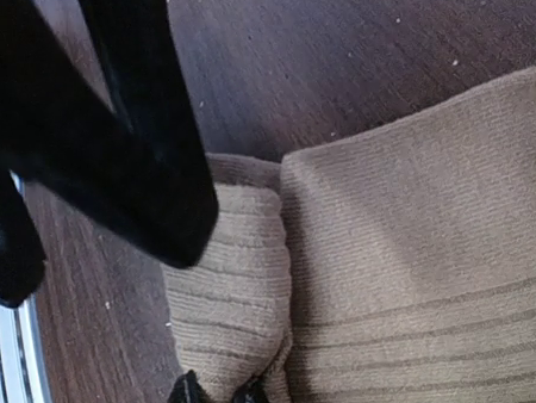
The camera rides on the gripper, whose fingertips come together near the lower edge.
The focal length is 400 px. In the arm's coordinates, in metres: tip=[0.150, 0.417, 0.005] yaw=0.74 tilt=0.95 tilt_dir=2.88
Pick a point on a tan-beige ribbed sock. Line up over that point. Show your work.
Tan-beige ribbed sock: pixel (436, 228)
Spot straight below the gripper: (229, 389)
Error right in the picture ≈ 0.054 m
Error up in the picture ≈ 0.034 m
Picture right, in the arm's axes = (cos(yaw), sin(yaw)) = (cos(0.74), sin(0.74)) = (0.738, 0.674)
Picture up, in the arm's axes = (-sin(yaw), cos(yaw)) = (-0.674, 0.738)
Move = error right × picture right + error up × picture up = 0.054 × (0.738, 0.674) + 0.034 × (-0.674, 0.738) = (0.017, 0.061) m
Goal = tip + move = (0.150, 0.417) + (0.017, 0.061) = (0.167, 0.478) m
Distance to move = √(0.017² + 0.061²) = 0.063 m
Lined up to begin with (within 0.02 m)? 0.063 ≥ 0.02, so no
